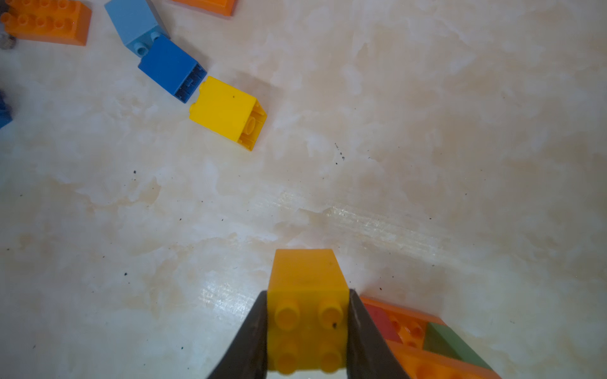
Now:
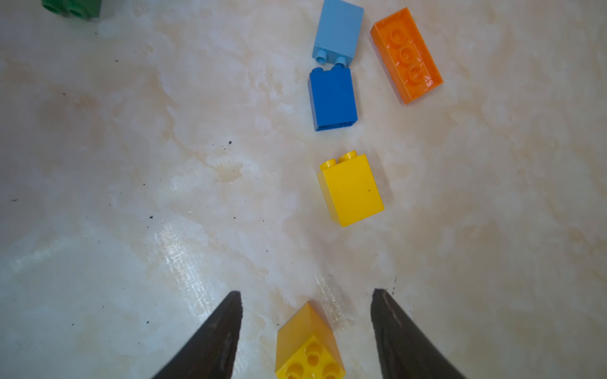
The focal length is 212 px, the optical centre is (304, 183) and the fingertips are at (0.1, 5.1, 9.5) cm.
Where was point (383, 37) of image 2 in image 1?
out of view
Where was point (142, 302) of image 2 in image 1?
[167, 337]
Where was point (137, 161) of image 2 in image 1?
[87, 246]
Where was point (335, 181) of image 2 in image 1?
[203, 116]
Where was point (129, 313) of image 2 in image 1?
[165, 353]
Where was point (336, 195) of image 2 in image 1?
[215, 124]
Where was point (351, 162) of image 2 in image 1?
[204, 91]
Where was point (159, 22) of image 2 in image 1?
[26, 142]
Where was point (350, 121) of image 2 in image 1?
[195, 69]
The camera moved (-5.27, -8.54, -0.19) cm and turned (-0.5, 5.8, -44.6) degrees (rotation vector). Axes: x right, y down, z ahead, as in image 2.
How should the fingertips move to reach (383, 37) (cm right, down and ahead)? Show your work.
Match in image 1: out of view, so can't triangulate
Depth by eye ≈ 17.6 cm
Right of the camera ≈ 6.5 cm
Down from the camera ≈ -11.3 cm
From the fingertips = (right, down, depth) - fingertips = (6.5, -11.3, 17.6) - (0.1, 5.1, 9.5) = (6.4, -16.4, 8.1) cm
Is that point where the fingertips would close? no
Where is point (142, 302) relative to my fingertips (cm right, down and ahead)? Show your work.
Match in image 1: (167, 337)
Lens distortion: small
Without the rotation = (167, 337) rotated by (0.5, -5.8, 44.6) degrees = (59, 188)
Disparity in y = 188 - 302 = -114 px
Pixels from centre = 188 - 183 = 5 px
Depth = (focal length · move down - pixels from centre · move ahead) / disparity = (212 · (-8.54) - 5 · (-0.19)) / (-114) = (-1810.48 - (-0.95)) / (-114) = -1809.53 / (-114) = 15.9 cm
Right of the camera ≈ -12.2 cm
Down from the camera ≈ 8.3 cm
From the fingertips = (right, down, depth) - fingertips = (-12.2, 8.3, 15.9) - (0.1, 5.1, 9.5) = (-12.3, 3.2, 6.4) cm
Is that point where the fingertips would close? no
